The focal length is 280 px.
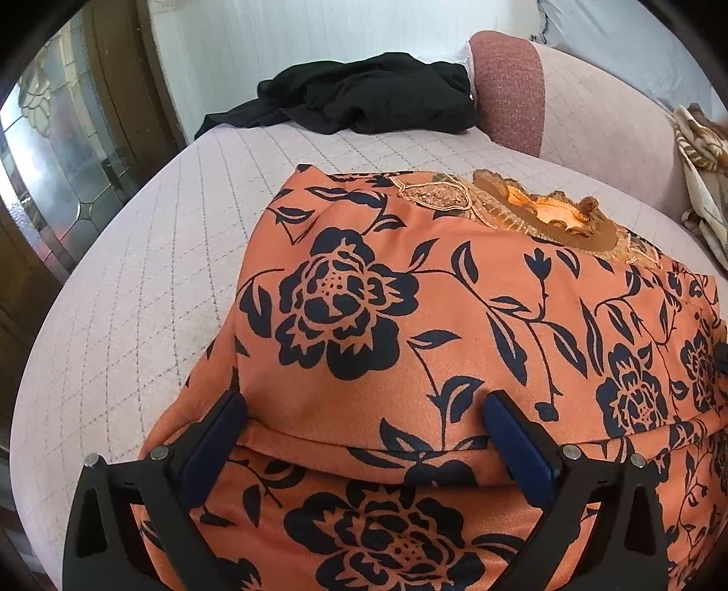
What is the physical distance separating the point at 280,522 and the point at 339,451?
1.42 inches

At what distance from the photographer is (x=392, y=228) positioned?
6.27 inches

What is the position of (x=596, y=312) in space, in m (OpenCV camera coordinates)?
(0.139, -0.001, 0.126)

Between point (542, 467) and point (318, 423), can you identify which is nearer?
point (542, 467)

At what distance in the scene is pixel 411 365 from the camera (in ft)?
0.365

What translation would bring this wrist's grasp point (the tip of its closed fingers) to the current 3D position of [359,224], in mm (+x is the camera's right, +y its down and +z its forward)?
(-2, -85, 23)

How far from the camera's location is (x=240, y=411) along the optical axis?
0.327 feet

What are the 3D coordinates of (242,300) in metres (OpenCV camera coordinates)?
(-0.059, -0.006, 0.130)

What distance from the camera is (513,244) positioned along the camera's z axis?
0.152m

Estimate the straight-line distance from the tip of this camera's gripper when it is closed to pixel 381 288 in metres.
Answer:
0.047

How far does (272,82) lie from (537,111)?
40.6 centimetres

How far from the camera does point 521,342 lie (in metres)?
0.117

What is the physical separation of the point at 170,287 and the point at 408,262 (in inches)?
6.83

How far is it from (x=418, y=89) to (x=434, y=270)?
27.9 centimetres

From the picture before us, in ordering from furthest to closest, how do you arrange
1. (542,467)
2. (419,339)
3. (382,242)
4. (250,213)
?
(250,213) → (382,242) → (419,339) → (542,467)

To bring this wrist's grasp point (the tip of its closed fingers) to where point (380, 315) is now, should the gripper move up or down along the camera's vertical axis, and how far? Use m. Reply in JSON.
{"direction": "up", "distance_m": 0.034}

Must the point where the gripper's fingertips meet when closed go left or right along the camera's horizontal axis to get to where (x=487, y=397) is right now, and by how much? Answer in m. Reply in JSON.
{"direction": "right", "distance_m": 0.049}

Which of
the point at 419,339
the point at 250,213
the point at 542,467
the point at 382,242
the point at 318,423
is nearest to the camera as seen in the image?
the point at 542,467

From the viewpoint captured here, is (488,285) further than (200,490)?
Yes

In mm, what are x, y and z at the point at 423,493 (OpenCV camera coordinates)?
(24, 71, 93)

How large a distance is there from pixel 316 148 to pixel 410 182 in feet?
0.495

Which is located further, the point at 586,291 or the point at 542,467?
the point at 586,291

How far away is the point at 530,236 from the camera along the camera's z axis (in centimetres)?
15.8

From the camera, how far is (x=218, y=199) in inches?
9.54

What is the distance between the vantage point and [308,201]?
16.9 centimetres

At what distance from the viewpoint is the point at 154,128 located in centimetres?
53.1

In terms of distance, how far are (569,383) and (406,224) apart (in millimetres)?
127
